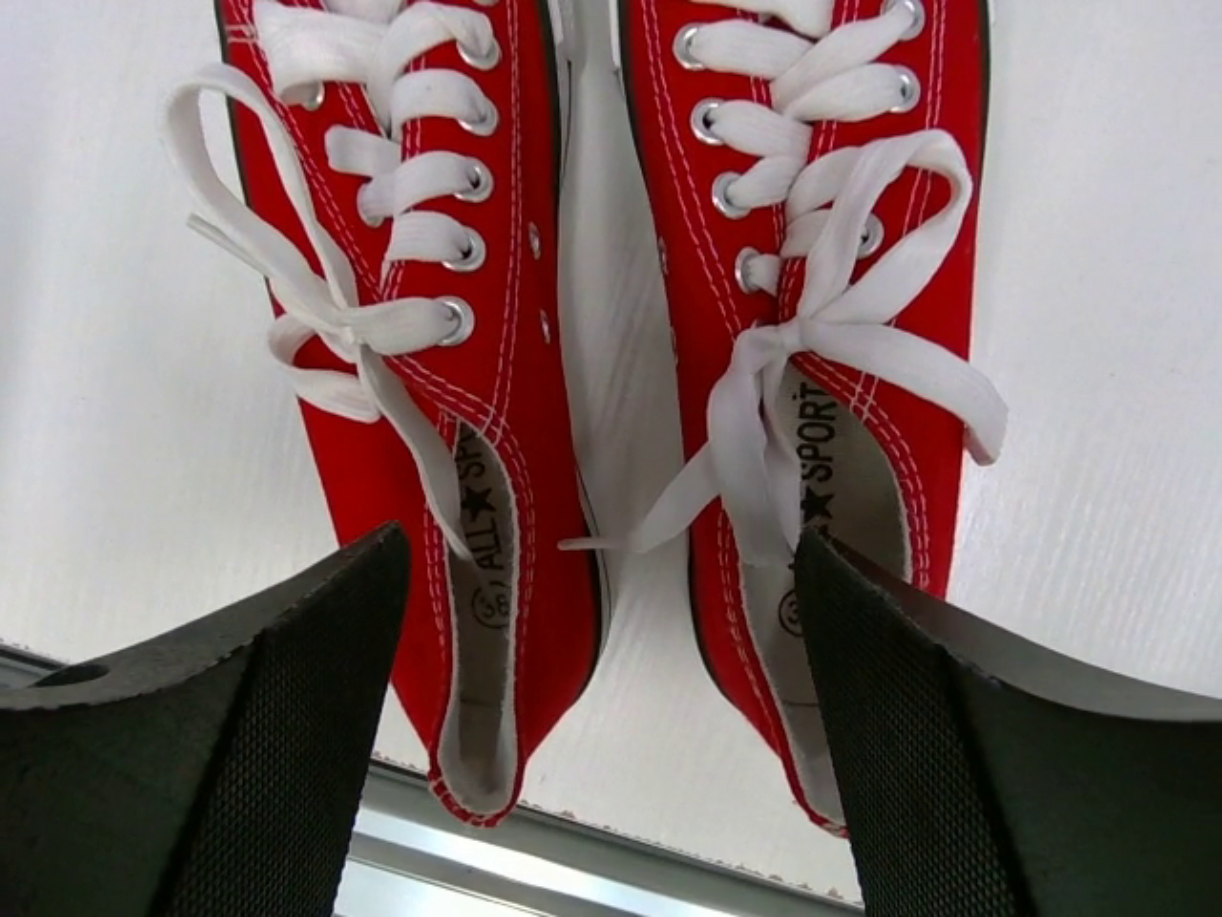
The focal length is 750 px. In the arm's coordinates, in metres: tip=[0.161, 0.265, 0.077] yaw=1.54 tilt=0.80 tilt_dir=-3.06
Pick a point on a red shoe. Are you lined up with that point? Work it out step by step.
Red shoe: pixel (812, 132)
Spot straight below the gripper: (629, 502)
Offset right in the picture ≈ 0.041 m
Offset up in the picture ≈ 0.085 m
Picture right, in the arm's axes = (cos(yaw), sin(yaw)) = (cos(1.54), sin(1.54)) = (0.031, 1.000)
Picture up, in the arm's axes = (-sin(yaw), cos(yaw)) = (-1.000, 0.031)
Move = offset right · picture right + offset up · picture up = 0.041 · (0.031, 1.000) + 0.085 · (-1.000, 0.031) = (-0.084, 0.044) m
Target = tip + move = (0.161, 0.265) + (-0.084, 0.044) = (0.077, 0.309) m
Distance to move = √((-0.084)² + 0.044²) = 0.095 m
Lined up (within 0.02 m)? 0.095 ≥ 0.02, so no
